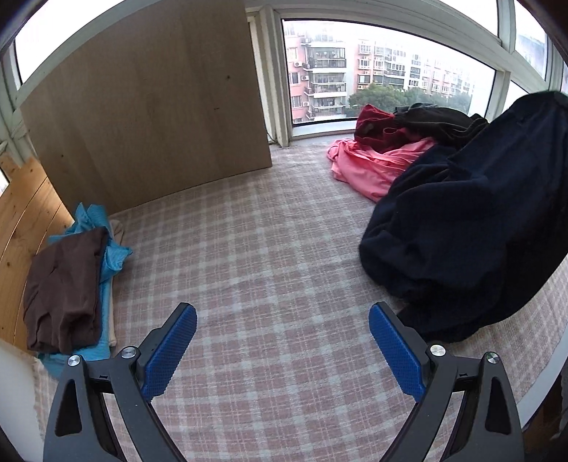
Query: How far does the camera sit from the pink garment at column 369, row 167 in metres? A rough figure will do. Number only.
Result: 0.39
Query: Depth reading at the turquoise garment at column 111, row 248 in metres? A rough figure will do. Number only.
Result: 0.30
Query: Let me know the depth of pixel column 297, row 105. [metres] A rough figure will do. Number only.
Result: 0.49
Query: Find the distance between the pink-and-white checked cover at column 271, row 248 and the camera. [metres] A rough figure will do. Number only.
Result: 0.33
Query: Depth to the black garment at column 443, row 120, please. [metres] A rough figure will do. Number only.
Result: 0.33
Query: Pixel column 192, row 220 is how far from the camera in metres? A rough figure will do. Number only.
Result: 0.38
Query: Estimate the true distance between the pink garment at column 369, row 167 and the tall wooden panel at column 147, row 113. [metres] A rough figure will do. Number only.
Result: 0.42
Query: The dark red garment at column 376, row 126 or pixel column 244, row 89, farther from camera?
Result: dark red garment at column 376, row 126
